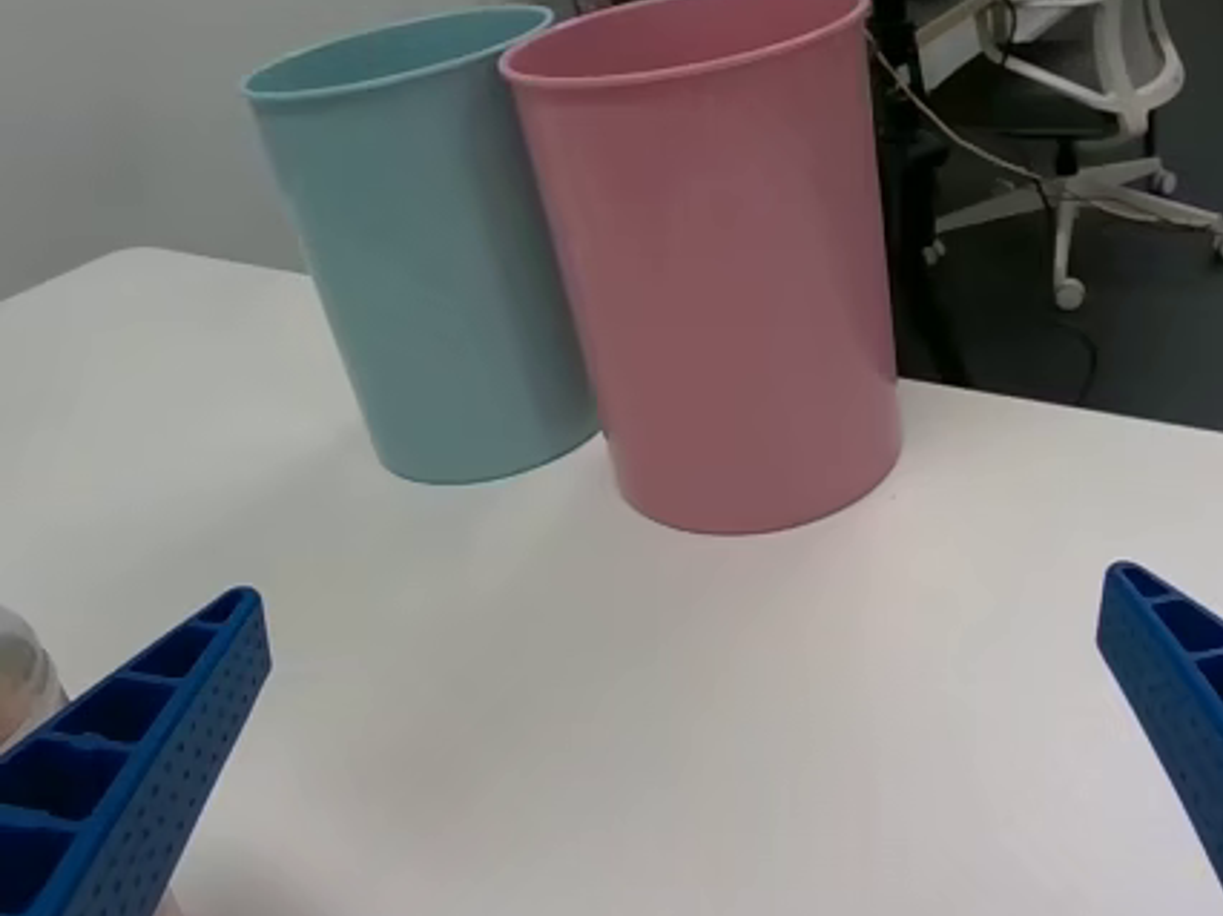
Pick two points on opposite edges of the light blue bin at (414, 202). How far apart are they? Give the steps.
Real span ≈ 26.3 cm
Edges: (394, 26), (469, 480)
Span in pixels = √((469 - 394)² + (480 - 26)²) = 460 px
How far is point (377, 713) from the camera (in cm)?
45.6
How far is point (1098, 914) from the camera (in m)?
0.326
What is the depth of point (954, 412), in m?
0.581
